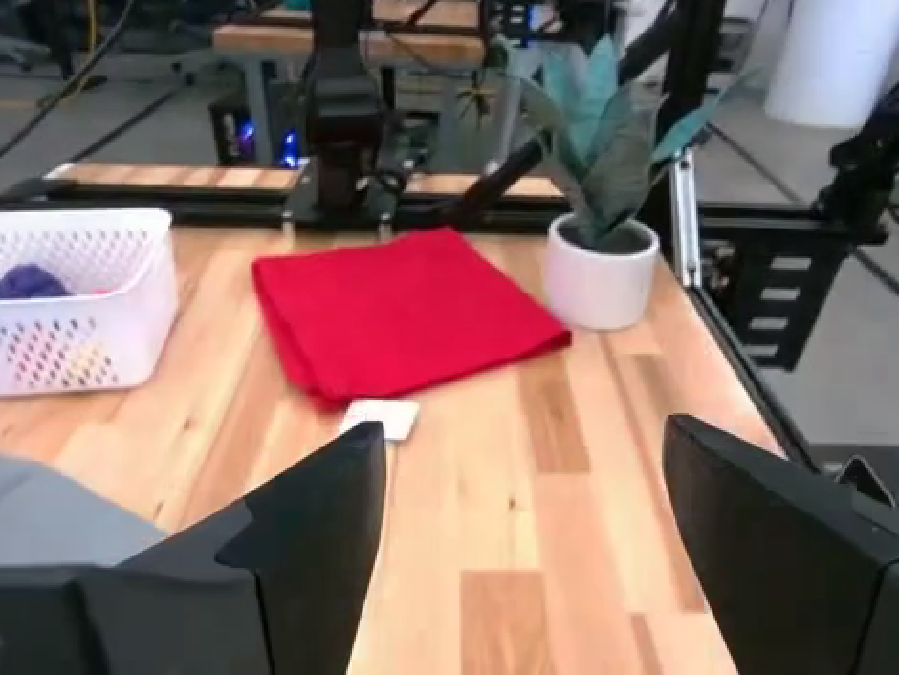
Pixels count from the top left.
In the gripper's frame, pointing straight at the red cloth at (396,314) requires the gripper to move down.
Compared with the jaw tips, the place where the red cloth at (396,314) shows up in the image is higher.
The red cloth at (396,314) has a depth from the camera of 547 mm.
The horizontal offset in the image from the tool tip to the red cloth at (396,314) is 72 mm to the left.
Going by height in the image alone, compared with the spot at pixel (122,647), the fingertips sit higher.
